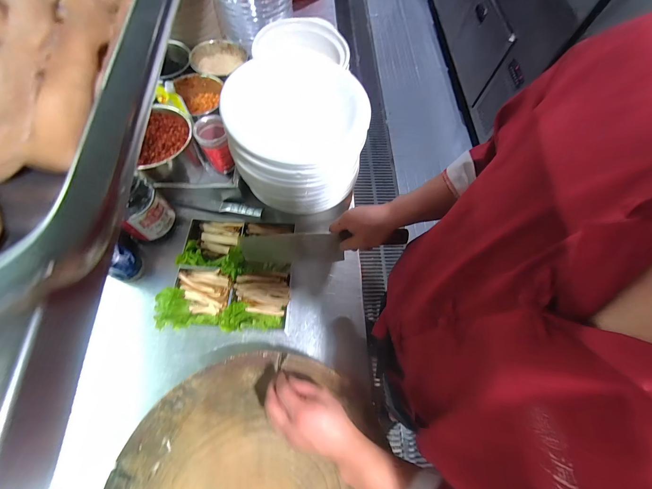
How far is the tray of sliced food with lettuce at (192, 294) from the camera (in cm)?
60.1
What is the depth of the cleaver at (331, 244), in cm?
55.4
